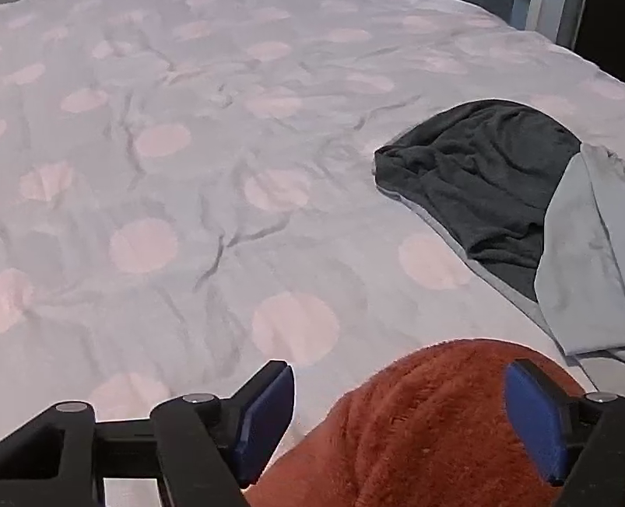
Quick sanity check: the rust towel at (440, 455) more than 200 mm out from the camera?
no
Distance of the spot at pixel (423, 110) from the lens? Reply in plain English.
That's 715 mm.
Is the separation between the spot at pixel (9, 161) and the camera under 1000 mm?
yes
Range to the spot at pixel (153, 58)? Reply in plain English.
Estimated at 817 mm.
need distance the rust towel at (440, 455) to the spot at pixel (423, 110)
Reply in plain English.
The distance is about 606 mm.
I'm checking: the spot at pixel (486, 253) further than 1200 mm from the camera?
no
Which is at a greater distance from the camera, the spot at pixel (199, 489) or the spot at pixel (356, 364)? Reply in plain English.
The spot at pixel (356, 364) sits farther back.
